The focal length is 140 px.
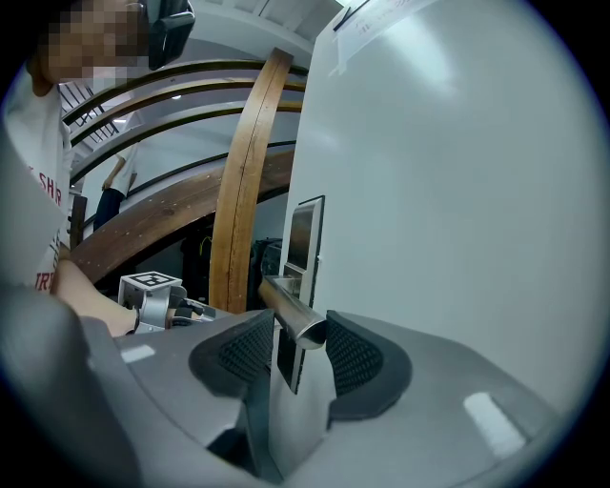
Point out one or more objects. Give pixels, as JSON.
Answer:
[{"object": "white door", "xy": [457, 192]}, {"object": "metal lever handle", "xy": [291, 310]}]

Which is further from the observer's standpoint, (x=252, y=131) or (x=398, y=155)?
(x=252, y=131)

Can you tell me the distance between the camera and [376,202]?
0.124 metres

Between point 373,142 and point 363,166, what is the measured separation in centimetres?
2.9

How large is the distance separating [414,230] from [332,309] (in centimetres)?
12.0

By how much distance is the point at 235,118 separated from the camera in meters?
1.652

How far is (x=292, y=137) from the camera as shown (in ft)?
6.617

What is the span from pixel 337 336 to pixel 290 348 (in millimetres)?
176

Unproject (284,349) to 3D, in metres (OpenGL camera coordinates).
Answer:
(-0.034, -0.188, -0.219)

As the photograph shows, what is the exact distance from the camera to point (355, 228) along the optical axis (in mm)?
143

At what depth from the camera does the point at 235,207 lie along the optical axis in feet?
1.705

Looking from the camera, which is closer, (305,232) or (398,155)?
(398,155)

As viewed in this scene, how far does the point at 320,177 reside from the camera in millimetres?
207

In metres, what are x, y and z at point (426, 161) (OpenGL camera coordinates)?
(0.095, 0.063, -0.083)

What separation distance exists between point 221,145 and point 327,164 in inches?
87.91

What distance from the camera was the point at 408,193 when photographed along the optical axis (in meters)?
0.098

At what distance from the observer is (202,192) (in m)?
0.572

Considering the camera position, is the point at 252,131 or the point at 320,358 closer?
the point at 320,358
